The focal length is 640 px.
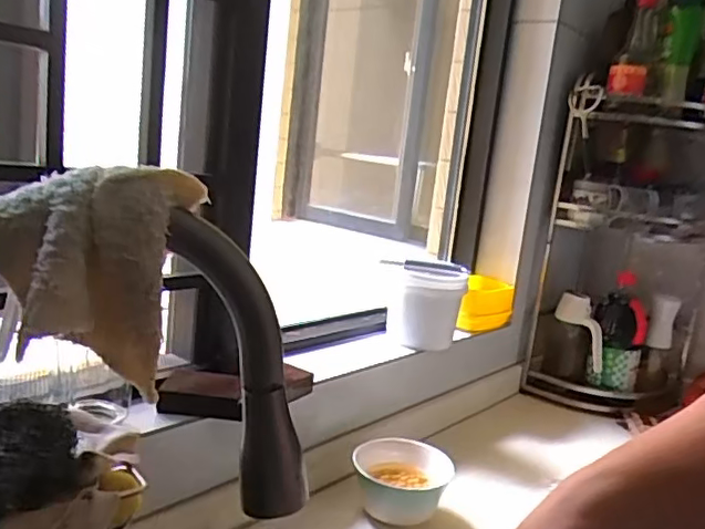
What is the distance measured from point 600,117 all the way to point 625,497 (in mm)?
991

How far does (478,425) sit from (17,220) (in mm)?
893

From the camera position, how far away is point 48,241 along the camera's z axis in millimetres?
350

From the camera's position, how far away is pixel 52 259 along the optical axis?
0.346 m

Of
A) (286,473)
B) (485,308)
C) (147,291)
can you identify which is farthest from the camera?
(485,308)

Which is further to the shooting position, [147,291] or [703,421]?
[147,291]

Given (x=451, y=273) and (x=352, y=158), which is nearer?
(x=451, y=273)

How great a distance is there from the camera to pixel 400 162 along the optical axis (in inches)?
99.85

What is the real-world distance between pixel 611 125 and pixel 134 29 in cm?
88.7

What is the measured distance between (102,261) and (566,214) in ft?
3.362

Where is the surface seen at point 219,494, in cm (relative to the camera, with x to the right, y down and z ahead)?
(-14.7, 25.6, 72.2)

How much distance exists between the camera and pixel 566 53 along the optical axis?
3.975 ft

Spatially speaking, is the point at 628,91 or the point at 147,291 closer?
the point at 147,291

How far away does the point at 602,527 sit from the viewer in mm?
311

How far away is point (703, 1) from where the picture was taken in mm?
1132

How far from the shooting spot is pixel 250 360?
41.4 cm

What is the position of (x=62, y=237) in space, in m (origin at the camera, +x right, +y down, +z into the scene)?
(-0.152, -0.014, 0.349)

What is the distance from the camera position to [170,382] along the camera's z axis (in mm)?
730

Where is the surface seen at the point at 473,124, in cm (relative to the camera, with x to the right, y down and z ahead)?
(26.4, -30.5, 138.5)

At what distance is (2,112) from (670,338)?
1197mm

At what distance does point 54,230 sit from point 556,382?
110.6 centimetres

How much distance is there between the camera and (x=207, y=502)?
0.711 meters

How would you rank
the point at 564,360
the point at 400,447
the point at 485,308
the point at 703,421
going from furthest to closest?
the point at 564,360
the point at 485,308
the point at 400,447
the point at 703,421
